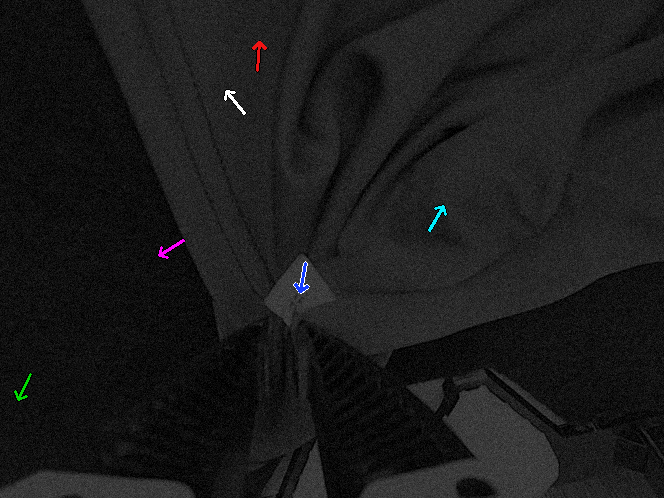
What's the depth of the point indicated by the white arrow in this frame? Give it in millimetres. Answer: 138
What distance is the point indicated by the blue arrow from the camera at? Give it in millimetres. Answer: 149
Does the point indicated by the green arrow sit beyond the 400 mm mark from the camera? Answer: no
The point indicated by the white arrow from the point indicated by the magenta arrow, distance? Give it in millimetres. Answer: 61
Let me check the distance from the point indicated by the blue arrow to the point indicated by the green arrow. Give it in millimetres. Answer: 125
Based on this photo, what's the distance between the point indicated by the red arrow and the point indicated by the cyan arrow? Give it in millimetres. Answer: 66
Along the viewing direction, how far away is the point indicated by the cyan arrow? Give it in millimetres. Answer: 145
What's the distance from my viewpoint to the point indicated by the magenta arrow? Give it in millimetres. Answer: 169
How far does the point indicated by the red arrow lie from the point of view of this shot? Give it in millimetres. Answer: 135
